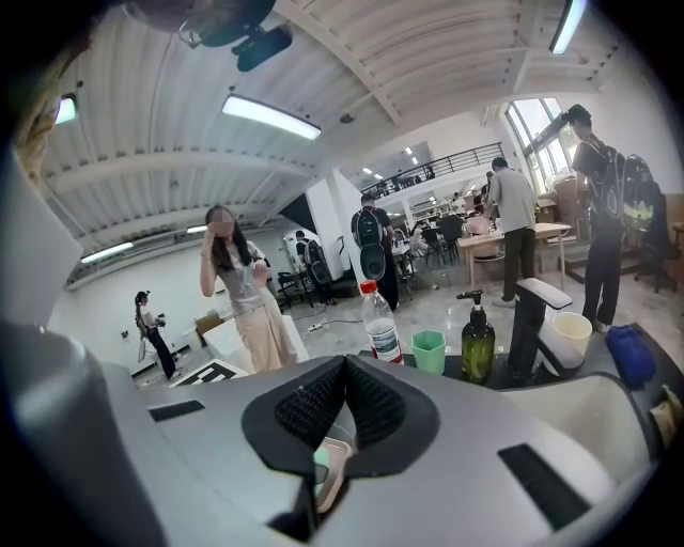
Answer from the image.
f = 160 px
> Next: the point at (249, 188) or the point at (390, 300), which is closer to the camera?
a) the point at (249, 188)
b) the point at (390, 300)
b) the point at (390, 300)
> Next: the point at (343, 130) or the point at (295, 340), which is closer to the camera?
a) the point at (343, 130)
b) the point at (295, 340)
b) the point at (295, 340)
> Next: the point at (295, 207) or the point at (262, 176), which is closer to the camera?
a) the point at (262, 176)
b) the point at (295, 207)
a) the point at (262, 176)
> Need depth of the point at (434, 298) from the camera.
a) 3.97 m
b) 1.29 m
c) 2.26 m
c) 2.26 m
> Estimate the distance that separates the point at (434, 298) and the point at (262, 176).
a) 7.46 m
b) 3.78 m
b) 3.78 m
